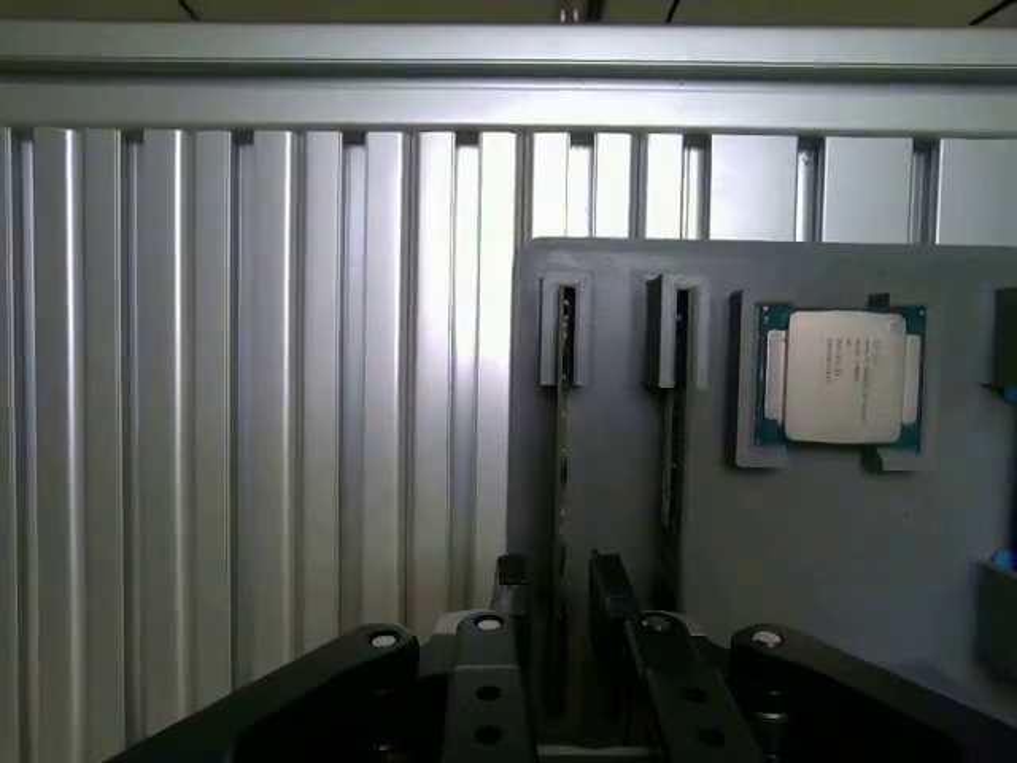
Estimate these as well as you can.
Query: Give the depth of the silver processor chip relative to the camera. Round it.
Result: 20 cm
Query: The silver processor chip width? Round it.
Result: 4 cm
